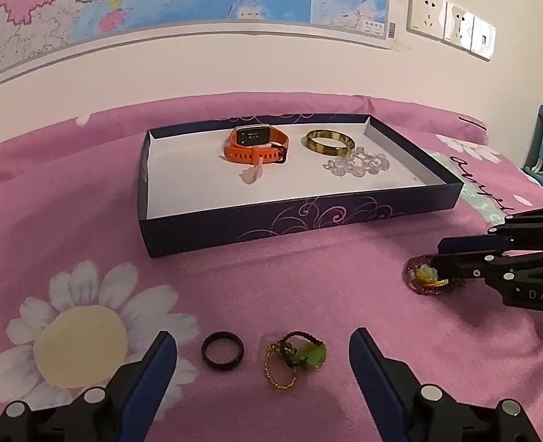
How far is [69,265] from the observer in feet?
0.60

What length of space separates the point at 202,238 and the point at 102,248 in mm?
80

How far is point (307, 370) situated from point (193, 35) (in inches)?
16.20

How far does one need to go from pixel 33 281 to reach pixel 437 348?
0.920 feet

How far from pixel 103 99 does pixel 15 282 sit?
296mm

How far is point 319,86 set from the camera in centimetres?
43.8

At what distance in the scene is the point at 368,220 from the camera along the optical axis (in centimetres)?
24.6

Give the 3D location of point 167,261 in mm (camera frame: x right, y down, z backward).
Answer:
(-71, 26, -195)

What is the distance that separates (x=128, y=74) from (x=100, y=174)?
0.560 feet

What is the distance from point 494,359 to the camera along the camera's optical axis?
13.8 centimetres

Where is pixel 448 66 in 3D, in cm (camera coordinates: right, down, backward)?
(34.6, -31.6, -45.8)

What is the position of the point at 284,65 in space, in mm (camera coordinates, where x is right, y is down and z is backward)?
(21, -234, -405)

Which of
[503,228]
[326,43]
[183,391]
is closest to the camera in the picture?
[183,391]

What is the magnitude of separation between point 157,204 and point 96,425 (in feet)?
0.67

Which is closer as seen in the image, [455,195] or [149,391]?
[149,391]

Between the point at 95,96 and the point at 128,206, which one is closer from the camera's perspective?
the point at 128,206

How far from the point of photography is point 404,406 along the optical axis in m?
0.06

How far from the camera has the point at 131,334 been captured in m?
0.15

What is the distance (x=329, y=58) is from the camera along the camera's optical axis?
414mm

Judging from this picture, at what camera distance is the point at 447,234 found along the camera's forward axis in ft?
0.79

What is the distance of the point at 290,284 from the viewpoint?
0.609 ft

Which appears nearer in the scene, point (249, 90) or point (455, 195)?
point (455, 195)

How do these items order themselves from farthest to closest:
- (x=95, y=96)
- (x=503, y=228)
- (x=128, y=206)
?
(x=95, y=96) → (x=128, y=206) → (x=503, y=228)
